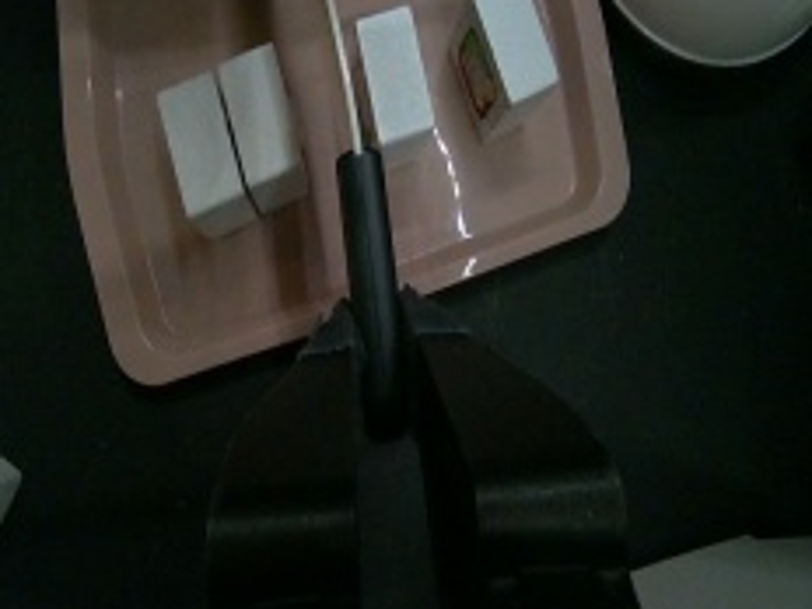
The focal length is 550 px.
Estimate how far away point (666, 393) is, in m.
0.235
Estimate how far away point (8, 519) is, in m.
0.212
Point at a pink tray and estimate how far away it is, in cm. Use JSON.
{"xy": [152, 1], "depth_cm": 24.2}
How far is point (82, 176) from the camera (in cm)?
22.2
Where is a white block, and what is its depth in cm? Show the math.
Pixel: (215, 201)
Opposite edges: (175, 166), (232, 148)
Size in pixels = sqrt((232 - 175)^2 + (166 - 148)^2) = 60 px
True size: about 2.1 cm
Depth = focal length * true size / size in pixels = 550 * 2.1 / 60 = 19.2 cm
